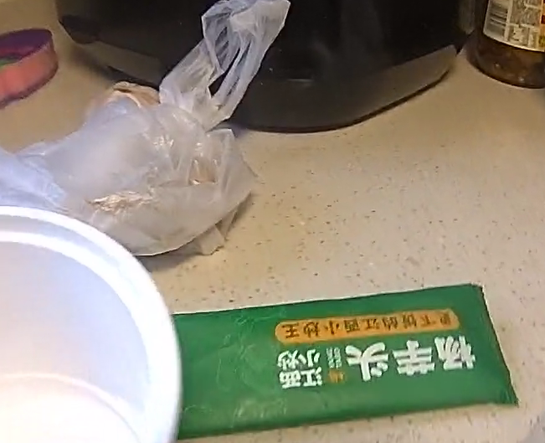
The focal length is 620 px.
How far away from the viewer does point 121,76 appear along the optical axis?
49.1 centimetres

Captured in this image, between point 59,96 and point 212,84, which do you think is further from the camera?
point 59,96

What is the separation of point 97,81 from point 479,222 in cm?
32.1

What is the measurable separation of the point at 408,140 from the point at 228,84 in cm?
12.6

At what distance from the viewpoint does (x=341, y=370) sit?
0.228 metres

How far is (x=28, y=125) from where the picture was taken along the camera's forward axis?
0.432 m

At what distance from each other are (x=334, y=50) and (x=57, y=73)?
26.8 centimetres

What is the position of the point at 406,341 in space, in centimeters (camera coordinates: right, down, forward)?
(5.3, 4.5, 23.8)

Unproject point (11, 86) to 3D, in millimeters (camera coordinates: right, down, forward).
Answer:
(-205, -114, 464)

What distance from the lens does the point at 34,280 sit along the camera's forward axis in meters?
0.164

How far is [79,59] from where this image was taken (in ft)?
1.763

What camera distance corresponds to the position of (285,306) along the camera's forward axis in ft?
0.811

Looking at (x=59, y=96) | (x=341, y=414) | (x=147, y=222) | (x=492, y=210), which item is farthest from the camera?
(x=59, y=96)

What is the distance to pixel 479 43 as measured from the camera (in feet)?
1.631

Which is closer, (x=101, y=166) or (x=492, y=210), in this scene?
(x=101, y=166)

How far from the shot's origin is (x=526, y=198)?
13.82 inches

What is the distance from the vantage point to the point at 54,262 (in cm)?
16.1

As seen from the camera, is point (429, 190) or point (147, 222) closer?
point (147, 222)

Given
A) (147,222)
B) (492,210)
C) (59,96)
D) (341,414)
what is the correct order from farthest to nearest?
(59,96) → (492,210) → (147,222) → (341,414)

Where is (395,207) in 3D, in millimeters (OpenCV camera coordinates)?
(68, -9, 340)

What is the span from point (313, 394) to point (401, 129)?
239mm

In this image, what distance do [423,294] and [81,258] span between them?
0.154 m

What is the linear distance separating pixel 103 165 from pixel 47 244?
0.117 meters
